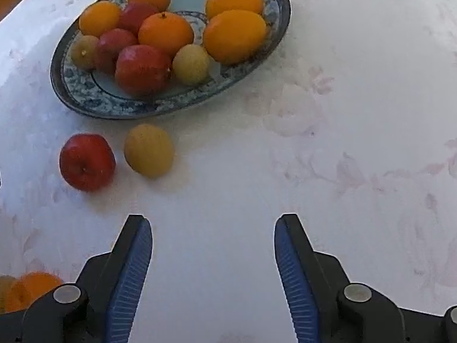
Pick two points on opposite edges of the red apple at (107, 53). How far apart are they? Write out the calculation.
Physical size ≈ 3.1 cm
Edges: (97, 67), (126, 29)
Apparent size = √((126 − 97)² + (67 − 29)²) = 48 px
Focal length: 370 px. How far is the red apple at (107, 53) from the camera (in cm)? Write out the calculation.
Distance = focal length × physical size ÷ apparent size = 370 × 3.1 ÷ 48 = 23.9 cm
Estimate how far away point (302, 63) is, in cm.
22.1
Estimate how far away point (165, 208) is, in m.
0.180
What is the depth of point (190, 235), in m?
0.168
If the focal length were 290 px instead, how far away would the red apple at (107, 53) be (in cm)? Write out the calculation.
Distance = focal length × physical size ÷ apparent size = 290 × 3.1 ÷ 48 = 18.7 cm
